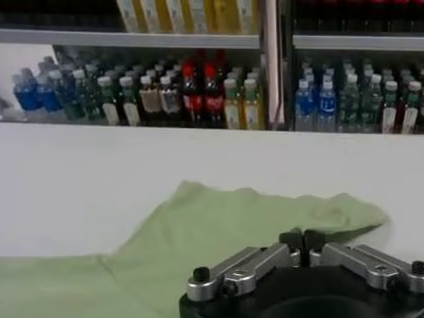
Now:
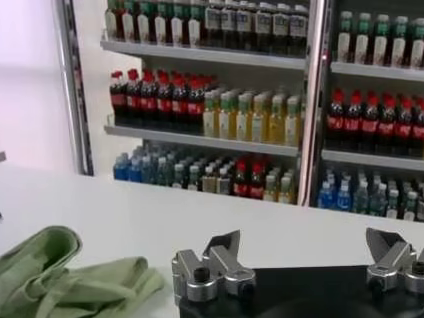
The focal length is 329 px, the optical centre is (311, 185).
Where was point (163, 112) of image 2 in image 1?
[54, 1]
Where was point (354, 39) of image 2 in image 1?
out of view
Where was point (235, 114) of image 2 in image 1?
out of view
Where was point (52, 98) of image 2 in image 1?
out of view
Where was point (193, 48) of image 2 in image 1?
out of view
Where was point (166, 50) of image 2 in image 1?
out of view
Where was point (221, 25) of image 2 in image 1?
out of view
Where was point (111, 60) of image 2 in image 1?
out of view
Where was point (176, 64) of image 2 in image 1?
out of view
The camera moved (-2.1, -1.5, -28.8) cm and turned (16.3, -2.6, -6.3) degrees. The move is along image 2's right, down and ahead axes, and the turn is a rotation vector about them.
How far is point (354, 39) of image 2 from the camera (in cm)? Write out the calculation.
Match in image 1: out of view, so can't triangulate
Estimated depth ≈ 130.4 cm
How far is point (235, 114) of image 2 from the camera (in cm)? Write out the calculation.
Match in image 1: out of view, so can't triangulate
Estimated depth ≈ 141.2 cm
